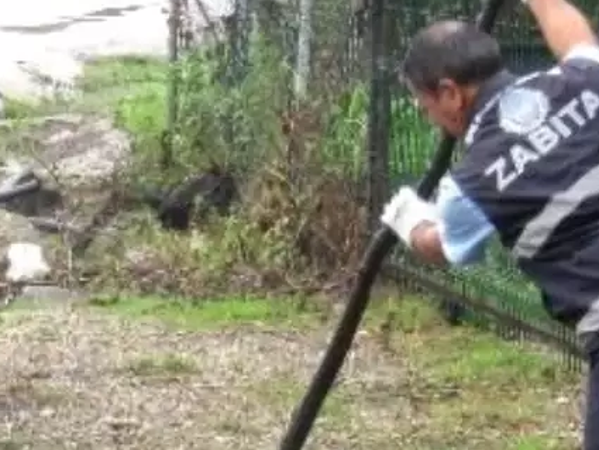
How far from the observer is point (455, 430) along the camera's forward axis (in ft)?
24.3

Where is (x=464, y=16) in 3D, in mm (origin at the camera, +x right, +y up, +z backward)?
(636, 806, -8652)

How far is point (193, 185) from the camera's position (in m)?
11.6

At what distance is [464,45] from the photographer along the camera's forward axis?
5.04m

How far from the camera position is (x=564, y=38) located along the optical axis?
5.32 m

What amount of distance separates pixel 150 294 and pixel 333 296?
0.87 m

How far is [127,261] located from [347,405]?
3.08 meters

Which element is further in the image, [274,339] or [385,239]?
[274,339]

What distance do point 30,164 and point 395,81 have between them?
20.2 feet

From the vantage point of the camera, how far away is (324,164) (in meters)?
10.00

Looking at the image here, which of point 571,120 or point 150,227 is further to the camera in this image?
point 150,227

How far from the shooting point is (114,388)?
7955 millimetres

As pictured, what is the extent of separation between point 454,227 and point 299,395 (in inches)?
120

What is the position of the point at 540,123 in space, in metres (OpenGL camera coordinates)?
(0.52, 0.22, -4.82)

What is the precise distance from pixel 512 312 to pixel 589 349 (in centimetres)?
372

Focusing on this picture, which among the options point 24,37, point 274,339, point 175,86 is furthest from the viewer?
point 24,37

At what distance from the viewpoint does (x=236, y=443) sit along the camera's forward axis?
287 inches

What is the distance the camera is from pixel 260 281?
997cm

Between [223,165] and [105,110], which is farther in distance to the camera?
[105,110]

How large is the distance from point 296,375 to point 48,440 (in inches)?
51.9

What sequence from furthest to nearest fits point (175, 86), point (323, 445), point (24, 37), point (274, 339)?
point (24, 37), point (175, 86), point (274, 339), point (323, 445)

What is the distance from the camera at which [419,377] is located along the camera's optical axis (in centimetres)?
824

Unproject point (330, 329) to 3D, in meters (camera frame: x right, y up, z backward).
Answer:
(0.13, -0.43, -9.12)
